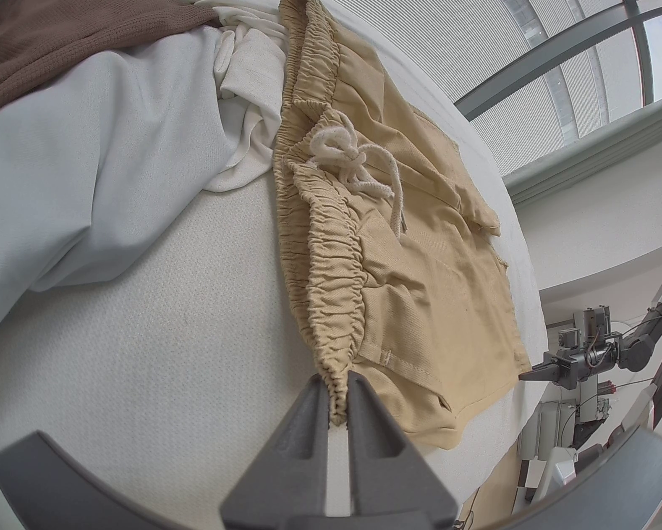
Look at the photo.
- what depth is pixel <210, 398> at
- 7.9 cm
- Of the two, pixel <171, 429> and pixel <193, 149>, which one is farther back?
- pixel <193, 149>
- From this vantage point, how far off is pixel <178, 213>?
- 8.9 cm
